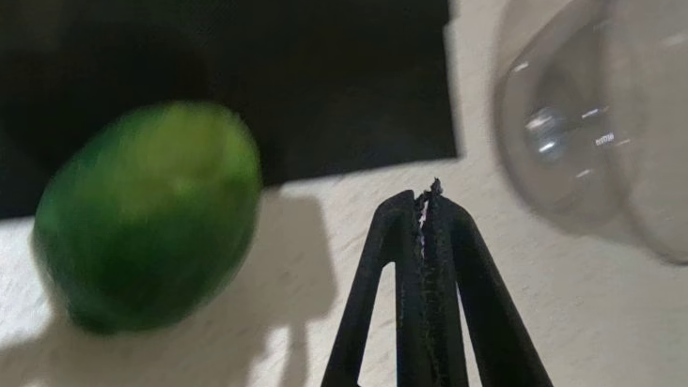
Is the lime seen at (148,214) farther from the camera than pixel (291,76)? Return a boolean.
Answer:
False
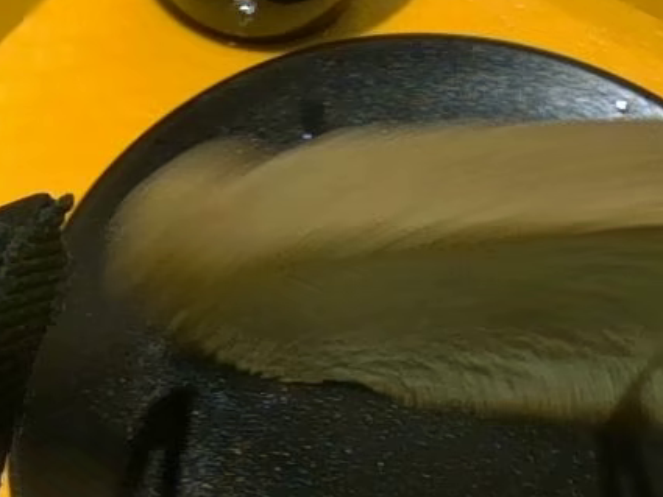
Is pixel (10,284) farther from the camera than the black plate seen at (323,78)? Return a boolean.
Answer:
False
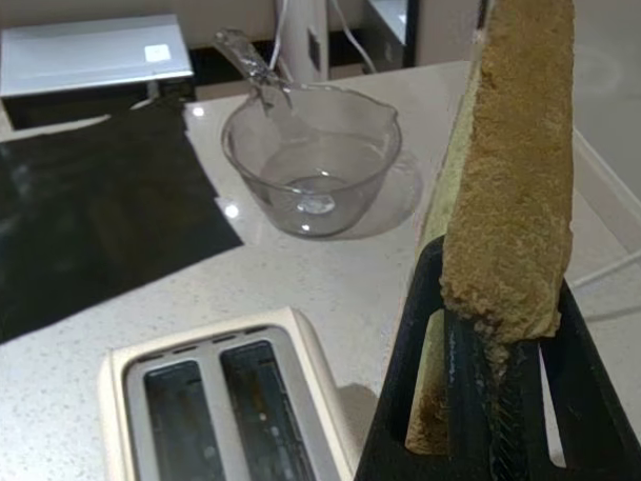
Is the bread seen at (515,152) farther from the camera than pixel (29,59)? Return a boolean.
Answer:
False
